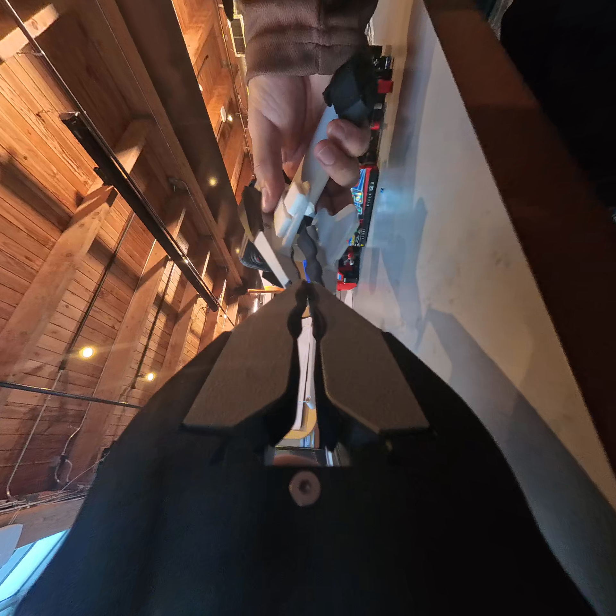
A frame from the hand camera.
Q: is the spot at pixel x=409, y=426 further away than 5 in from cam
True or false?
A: false
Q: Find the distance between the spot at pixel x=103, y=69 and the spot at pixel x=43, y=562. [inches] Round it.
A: 276 in
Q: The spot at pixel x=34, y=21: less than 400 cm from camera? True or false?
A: true
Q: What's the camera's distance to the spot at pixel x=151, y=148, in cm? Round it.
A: 413 cm
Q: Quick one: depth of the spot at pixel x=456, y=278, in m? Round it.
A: 0.12 m
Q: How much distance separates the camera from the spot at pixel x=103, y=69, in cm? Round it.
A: 320 cm
